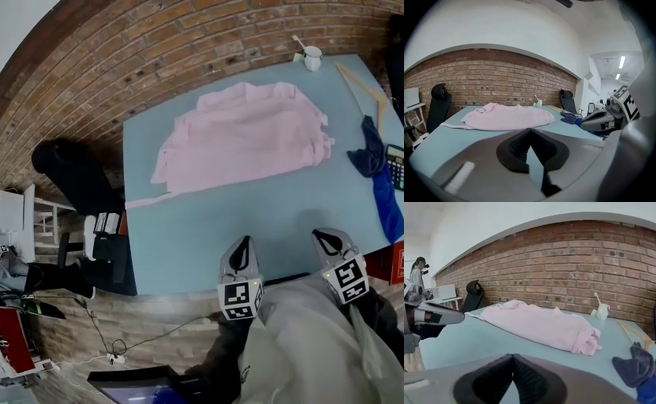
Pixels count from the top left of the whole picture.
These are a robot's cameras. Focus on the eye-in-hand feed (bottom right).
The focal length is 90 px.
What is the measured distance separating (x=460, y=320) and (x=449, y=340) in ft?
0.79

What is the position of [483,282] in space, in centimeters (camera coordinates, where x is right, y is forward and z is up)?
(-59.8, 108.4, 26.6)

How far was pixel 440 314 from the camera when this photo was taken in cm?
12.4

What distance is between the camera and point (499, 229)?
68.1cm

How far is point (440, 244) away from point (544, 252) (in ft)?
8.15

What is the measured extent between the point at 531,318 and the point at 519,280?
0.47 m

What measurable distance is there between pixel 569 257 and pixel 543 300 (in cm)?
38.5

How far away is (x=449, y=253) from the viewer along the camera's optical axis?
3.851 ft

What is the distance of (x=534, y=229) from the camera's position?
0.69 metres

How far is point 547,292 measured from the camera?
767 mm

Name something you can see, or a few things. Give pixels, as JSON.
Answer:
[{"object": "pink garment", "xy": [547, 324]}]

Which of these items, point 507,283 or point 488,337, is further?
point 507,283

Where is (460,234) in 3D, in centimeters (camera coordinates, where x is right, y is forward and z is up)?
(-95.6, 94.1, 101.6)

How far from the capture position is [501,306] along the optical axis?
24.41 inches

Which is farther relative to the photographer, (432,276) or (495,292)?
(432,276)

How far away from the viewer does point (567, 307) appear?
2.356 feet

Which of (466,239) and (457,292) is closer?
(466,239)

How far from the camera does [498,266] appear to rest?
0.93 metres
